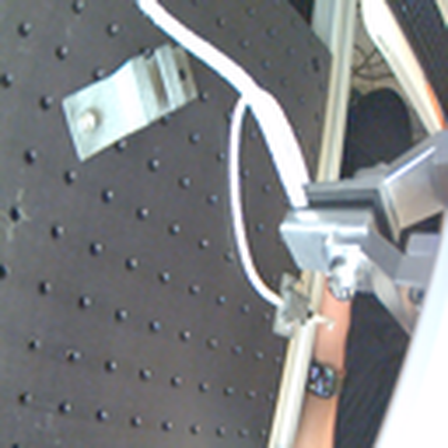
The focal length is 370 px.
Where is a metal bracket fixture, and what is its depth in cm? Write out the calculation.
Position in the image: (145, 92)
Edges: (116, 76), (143, 125)
Apparent size = √((143 - 116)² + (125 - 76)²) = 56 px
Physical size ≈ 3.0 cm
Distance = focal length · physical size / apparent size = 370 · 3.0 / 56 = 19.8 cm
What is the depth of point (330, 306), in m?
0.489
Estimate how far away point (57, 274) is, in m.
0.196
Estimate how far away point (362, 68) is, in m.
1.117
